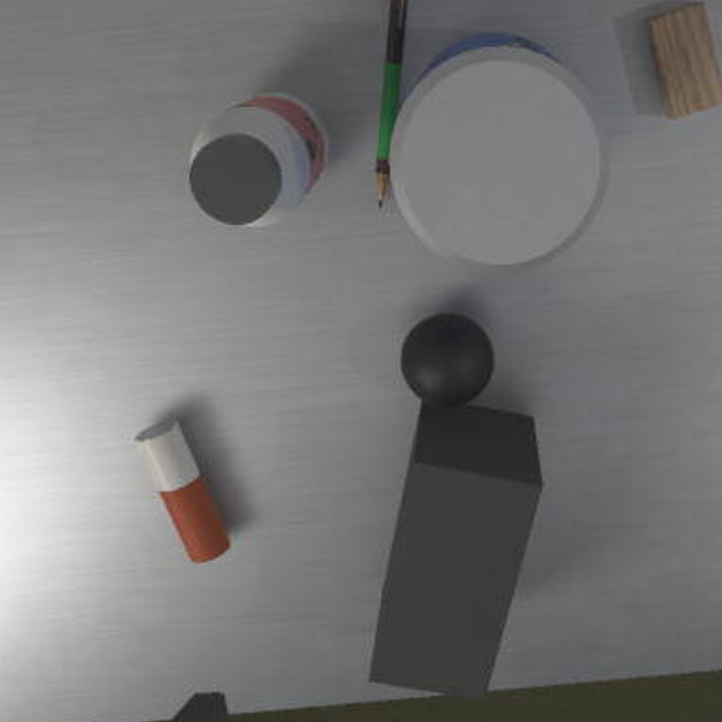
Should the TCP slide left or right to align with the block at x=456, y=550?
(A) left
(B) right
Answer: A
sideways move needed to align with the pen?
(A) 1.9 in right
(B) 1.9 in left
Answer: B
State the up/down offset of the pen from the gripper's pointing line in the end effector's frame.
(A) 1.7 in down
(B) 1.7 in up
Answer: B
